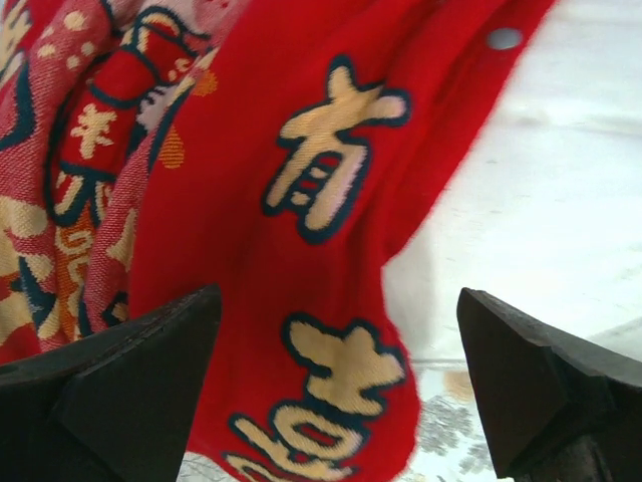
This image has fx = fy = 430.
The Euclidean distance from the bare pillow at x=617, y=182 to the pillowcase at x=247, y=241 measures 15.1cm.
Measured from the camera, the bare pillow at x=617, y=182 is 16.9cm away.
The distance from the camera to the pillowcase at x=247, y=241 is 16.4cm.
